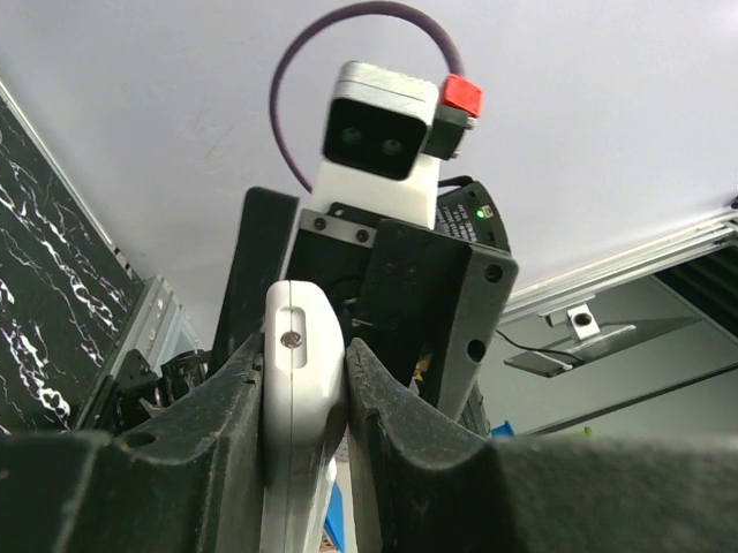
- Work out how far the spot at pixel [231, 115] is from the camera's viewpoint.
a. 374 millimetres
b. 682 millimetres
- b
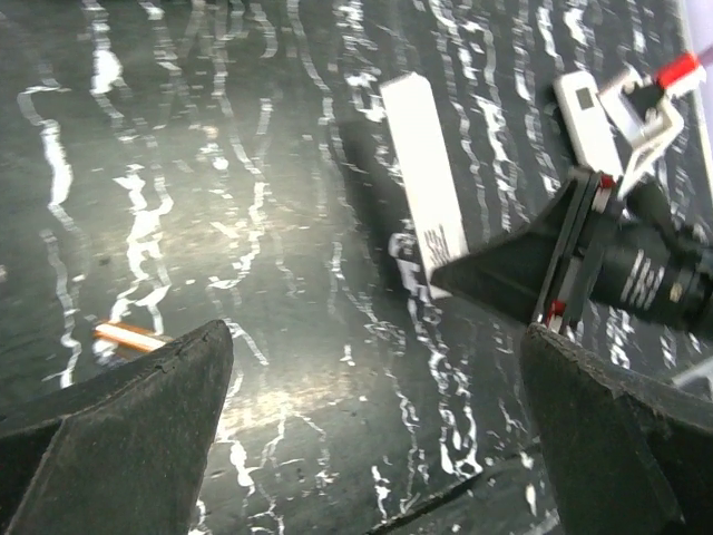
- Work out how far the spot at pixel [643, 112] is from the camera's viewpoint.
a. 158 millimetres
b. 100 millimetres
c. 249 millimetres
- c
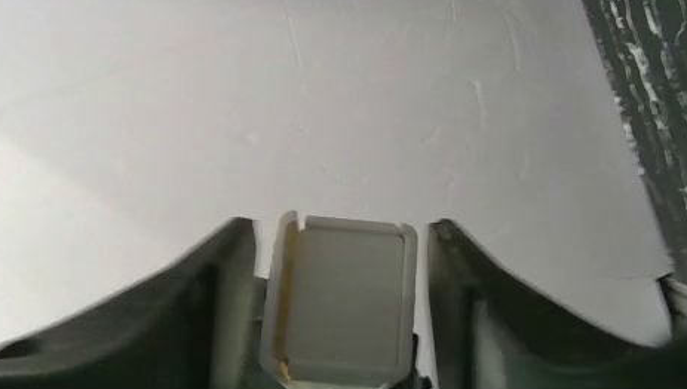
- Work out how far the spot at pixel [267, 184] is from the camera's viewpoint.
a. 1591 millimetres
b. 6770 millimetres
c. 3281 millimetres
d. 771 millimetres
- d
